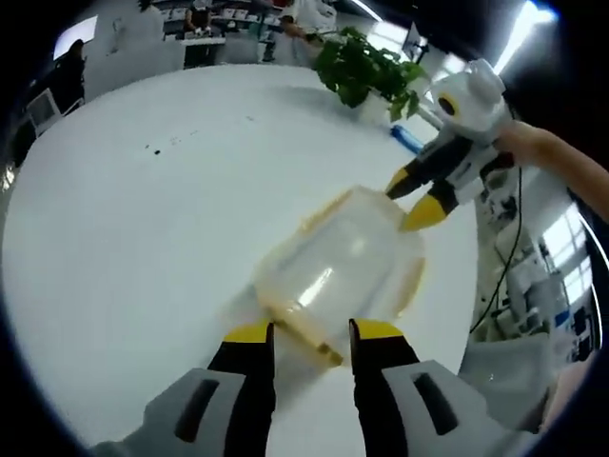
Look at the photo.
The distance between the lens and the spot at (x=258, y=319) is 17.2 cm.
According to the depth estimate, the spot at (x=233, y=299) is 17.5 cm from the camera.
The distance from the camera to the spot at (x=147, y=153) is 23.0 cm.
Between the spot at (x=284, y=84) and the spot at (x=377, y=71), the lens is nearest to the spot at (x=377, y=71).
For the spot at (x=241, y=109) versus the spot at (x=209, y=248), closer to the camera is the spot at (x=209, y=248).
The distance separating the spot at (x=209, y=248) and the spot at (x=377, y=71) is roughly 55.2 cm.
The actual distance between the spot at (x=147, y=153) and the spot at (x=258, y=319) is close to 30.2 cm.
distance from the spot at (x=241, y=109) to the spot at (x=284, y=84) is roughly 34.8 cm
